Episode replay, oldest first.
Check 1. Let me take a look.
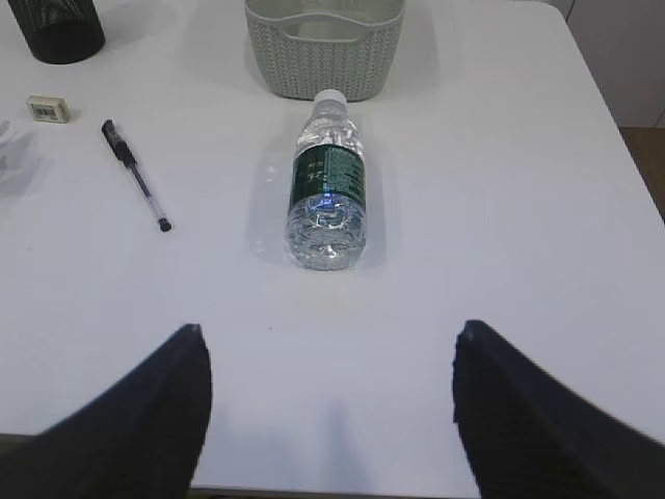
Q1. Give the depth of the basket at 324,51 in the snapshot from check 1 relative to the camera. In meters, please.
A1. 0.471 m

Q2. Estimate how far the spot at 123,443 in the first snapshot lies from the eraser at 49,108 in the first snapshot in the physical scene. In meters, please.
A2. 0.501 m

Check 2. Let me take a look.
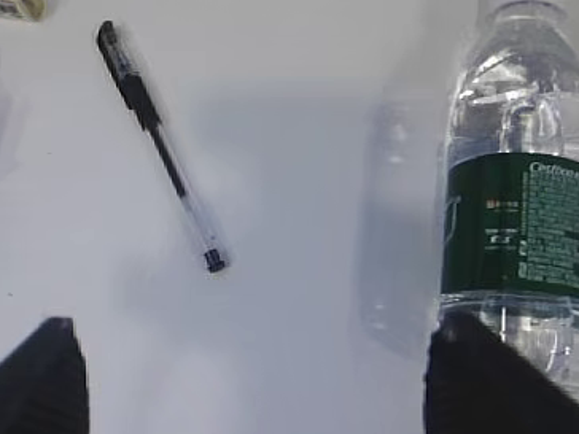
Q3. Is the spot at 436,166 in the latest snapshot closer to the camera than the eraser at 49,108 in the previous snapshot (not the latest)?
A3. Yes

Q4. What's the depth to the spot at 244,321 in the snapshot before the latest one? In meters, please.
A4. 0.371 m

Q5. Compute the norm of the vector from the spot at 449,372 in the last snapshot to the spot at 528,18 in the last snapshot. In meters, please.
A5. 0.263 m

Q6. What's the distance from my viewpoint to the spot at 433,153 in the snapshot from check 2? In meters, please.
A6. 0.370 m

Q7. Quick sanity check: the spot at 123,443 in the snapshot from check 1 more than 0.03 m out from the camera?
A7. Yes

